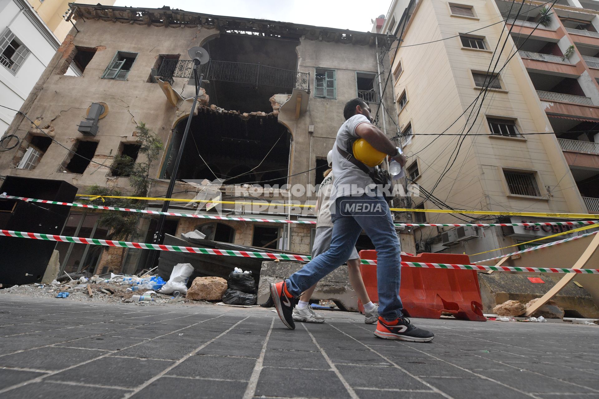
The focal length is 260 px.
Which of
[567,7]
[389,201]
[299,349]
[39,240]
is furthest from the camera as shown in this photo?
[567,7]

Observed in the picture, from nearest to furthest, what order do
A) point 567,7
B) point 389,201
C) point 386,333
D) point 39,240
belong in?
point 386,333 → point 389,201 → point 39,240 → point 567,7

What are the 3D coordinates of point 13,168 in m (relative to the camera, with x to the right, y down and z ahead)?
(-11.49, -1.26, 10.52)

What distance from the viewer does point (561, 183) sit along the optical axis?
12.3 metres

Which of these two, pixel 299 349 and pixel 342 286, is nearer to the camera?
pixel 299 349

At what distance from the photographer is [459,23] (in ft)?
53.9

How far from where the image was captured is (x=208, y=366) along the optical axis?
0.88 metres

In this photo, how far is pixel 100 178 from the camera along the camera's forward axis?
10.5m

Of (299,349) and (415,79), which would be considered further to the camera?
(415,79)

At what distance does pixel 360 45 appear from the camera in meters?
14.6

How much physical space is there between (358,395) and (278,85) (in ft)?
47.5

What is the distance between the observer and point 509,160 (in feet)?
42.1

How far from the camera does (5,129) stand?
60.4 feet

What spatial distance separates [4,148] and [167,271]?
10987 mm

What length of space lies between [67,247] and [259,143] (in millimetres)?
9392

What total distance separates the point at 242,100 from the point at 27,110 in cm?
969

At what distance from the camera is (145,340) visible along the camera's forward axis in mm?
1225

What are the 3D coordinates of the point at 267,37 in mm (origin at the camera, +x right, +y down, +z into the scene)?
(-1739, -8816, 14258)

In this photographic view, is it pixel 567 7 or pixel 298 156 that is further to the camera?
pixel 567 7

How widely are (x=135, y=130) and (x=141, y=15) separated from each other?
748cm

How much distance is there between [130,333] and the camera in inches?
54.8

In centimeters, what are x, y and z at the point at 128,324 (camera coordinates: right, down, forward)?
(-112, 81, 171)

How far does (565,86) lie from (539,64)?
2.68 meters
